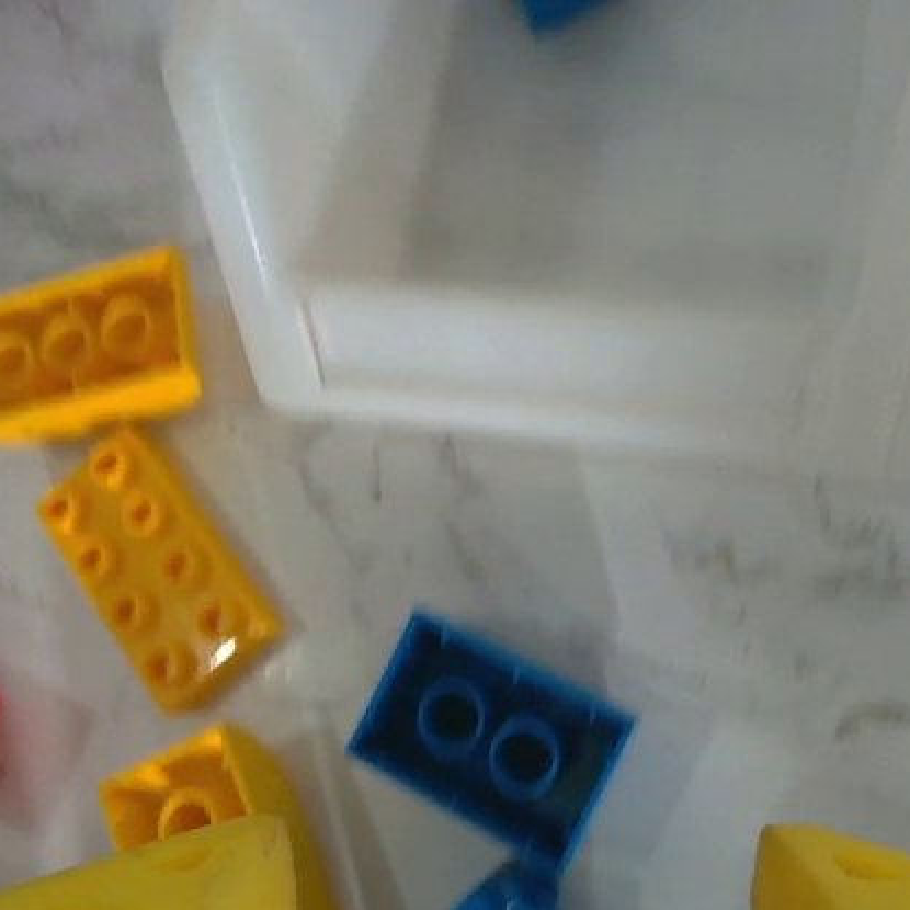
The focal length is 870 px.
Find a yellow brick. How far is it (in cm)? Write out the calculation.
Position in the image: (64, 356)
Opposite edges: (51, 280), (87, 432)
Apparent span = √((87 - 51)² + (432 - 280)²) = 156 px
Real span ≈ 3.6 cm
Distance = focal length · real span / apparent span = 870 · 3.6 / 156 = 20.1 cm
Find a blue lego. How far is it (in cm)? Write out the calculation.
Position in the image: (512, 746)
Opposite edges: (378, 687), (597, 799)
Apparent span = √((597 - 378)² + (799 - 687)²) = 246 px
Real span ≈ 4.6 cm
Distance = focal length · real span / apparent span = 870 · 4.6 / 246 = 16.3 cm
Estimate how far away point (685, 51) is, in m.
0.20
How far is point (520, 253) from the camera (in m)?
0.20
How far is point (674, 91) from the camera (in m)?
0.20
